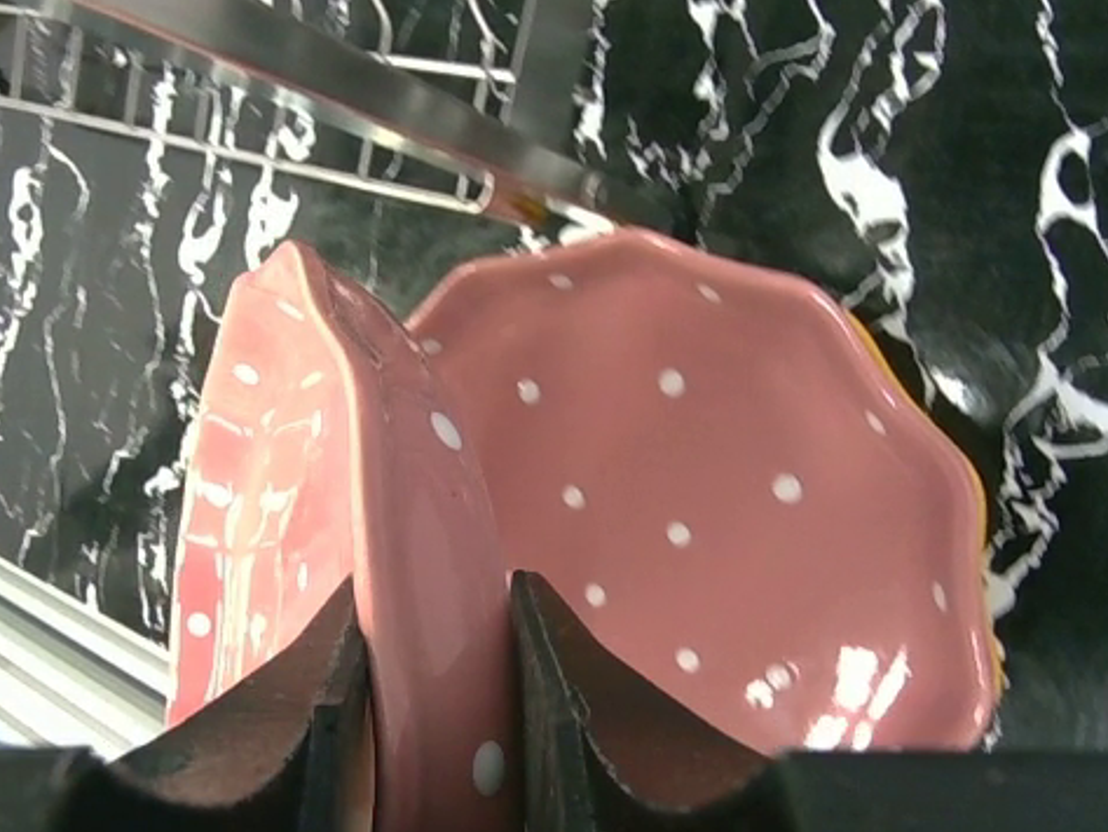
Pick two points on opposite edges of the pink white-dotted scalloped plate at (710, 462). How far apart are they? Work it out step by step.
Real span ≈ 16.9 cm
Edges: (472, 264), (991, 703)
Apparent span = √((991 − 472)² + (703 − 264)²) = 680 px
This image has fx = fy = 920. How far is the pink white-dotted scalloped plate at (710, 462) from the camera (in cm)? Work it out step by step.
Depth = focal length × real span ÷ apparent span = 920 × 16.9 ÷ 680 = 22.9 cm
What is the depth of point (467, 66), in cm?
31.1
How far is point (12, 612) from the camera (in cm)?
49.1
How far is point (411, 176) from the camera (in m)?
0.327
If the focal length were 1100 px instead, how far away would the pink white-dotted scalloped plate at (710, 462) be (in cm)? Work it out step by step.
Depth = focal length × real span ÷ apparent span = 1100 × 16.9 ÷ 680 = 27.3 cm
